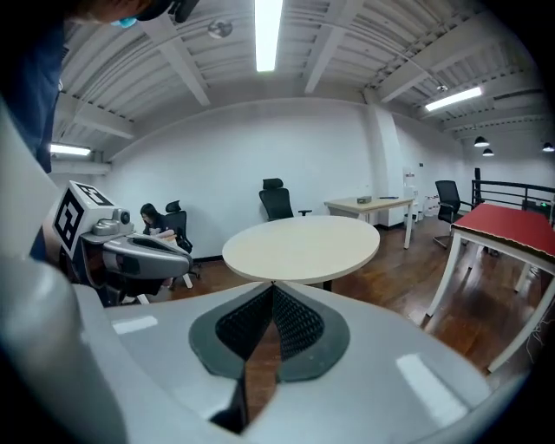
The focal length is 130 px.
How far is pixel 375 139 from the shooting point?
1.76 meters

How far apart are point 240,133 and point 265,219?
4.493 ft

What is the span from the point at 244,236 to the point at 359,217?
6.979 ft

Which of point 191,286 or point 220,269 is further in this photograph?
point 220,269

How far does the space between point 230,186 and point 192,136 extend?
3.377 feet

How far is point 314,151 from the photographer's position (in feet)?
6.03

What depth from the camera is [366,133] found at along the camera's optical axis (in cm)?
182.7

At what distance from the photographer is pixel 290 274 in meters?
0.41

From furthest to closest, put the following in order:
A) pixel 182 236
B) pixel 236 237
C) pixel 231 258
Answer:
pixel 182 236, pixel 236 237, pixel 231 258

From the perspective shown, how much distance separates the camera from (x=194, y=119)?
1547 millimetres

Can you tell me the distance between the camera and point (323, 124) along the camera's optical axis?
1.75 m

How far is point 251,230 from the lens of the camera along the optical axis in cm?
101.5

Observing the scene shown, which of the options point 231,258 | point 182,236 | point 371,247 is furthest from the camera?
point 182,236

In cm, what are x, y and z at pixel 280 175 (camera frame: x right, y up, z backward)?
(5.8, 65.6, -187.9)

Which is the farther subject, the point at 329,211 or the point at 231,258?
the point at 329,211

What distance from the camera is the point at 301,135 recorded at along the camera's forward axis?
1.77 meters

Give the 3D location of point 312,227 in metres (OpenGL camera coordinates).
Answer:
(0.241, -0.053, -0.856)

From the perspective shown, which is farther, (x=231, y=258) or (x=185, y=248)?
(x=185, y=248)

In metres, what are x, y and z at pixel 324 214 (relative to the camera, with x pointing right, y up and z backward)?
(0.792, 0.084, -2.070)

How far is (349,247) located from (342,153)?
2.00 meters

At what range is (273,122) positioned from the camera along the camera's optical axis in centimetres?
169.3

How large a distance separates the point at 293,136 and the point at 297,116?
1.166ft

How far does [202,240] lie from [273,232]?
1645 mm
